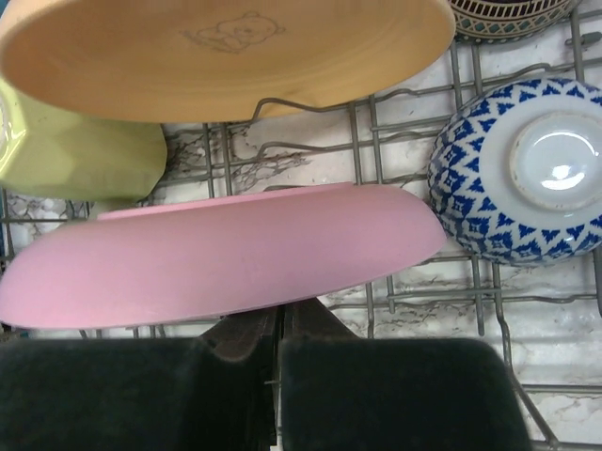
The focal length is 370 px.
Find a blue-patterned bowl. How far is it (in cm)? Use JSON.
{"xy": [514, 174], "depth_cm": 18.3}
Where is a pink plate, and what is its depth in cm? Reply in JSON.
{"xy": [184, 262], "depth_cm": 9.6}
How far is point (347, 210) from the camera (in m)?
0.115
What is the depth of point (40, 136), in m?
0.202
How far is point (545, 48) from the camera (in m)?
0.235
